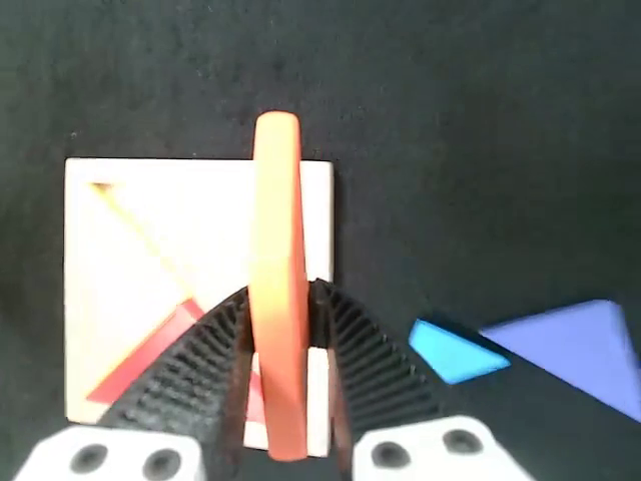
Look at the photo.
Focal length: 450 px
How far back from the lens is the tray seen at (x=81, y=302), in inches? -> Measured from the camera, the tray seen at (x=81, y=302) is 8.4 inches away.
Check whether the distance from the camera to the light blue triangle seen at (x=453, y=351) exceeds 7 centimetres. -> yes
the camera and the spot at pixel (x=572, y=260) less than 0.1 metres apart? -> no
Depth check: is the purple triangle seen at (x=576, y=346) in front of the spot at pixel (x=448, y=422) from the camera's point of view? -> no
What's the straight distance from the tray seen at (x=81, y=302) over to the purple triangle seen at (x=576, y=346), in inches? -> The purple triangle seen at (x=576, y=346) lies at a distance from the tray seen at (x=81, y=302) of about 8.4 inches.
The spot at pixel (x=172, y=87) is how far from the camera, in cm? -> From the lens, the spot at pixel (x=172, y=87) is about 20.7 centimetres away.
